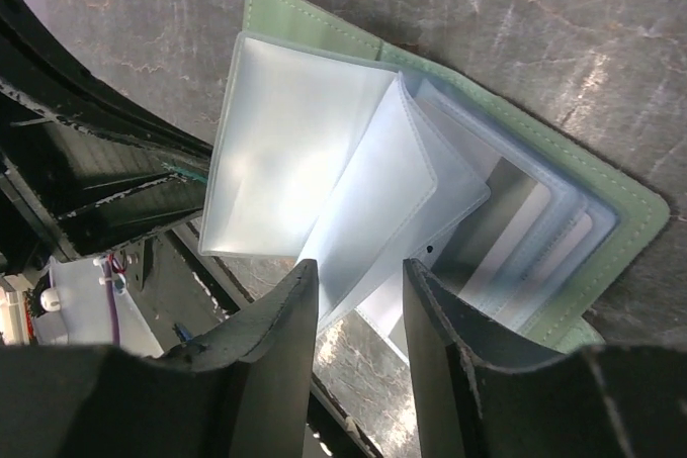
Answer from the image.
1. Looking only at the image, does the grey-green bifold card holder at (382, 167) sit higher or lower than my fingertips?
The grey-green bifold card holder at (382, 167) is higher in the image.
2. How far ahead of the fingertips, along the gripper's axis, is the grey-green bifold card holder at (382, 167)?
The grey-green bifold card holder at (382, 167) is 16 mm ahead.
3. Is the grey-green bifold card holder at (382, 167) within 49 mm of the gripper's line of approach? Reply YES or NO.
YES
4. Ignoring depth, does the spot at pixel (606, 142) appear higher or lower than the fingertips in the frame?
The spot at pixel (606, 142) is higher in the frame.
